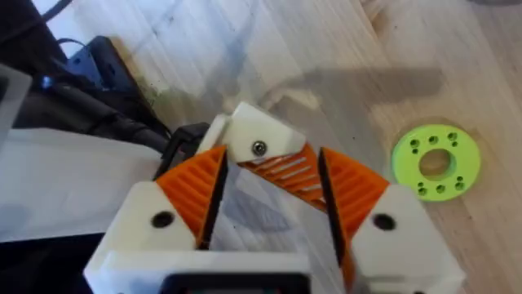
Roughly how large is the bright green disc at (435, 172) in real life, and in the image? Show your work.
Real span ≈ 8.7 cm
Edge pixels: (435, 125), (435, 201)
Apparent span = 201 - 125 = 76 px
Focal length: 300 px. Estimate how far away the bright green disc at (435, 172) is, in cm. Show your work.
Distance = focal length × real span / apparent span = 300 × 8.7 / 76 = 34.3 cm
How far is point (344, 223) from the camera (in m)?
0.110
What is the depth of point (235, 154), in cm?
20.2
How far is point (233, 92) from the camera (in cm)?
37.6
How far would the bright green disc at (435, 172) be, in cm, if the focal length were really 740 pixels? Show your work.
Distance = focal length × real span / apparent span = 740 × 8.7 / 76 = 84.7 cm
